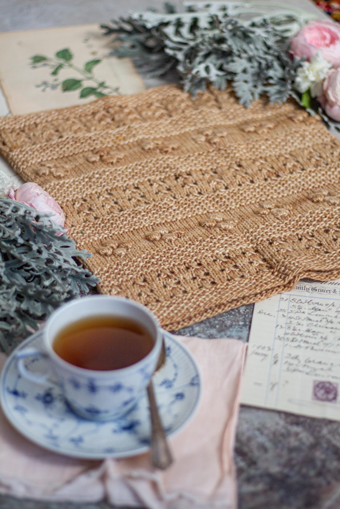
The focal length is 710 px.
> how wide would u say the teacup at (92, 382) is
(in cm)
8 cm
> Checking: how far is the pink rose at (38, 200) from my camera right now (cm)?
62 cm
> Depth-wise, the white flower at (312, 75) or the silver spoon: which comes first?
The silver spoon
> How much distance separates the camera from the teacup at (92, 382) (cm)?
45 cm
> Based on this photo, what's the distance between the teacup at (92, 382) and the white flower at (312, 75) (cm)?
52 cm
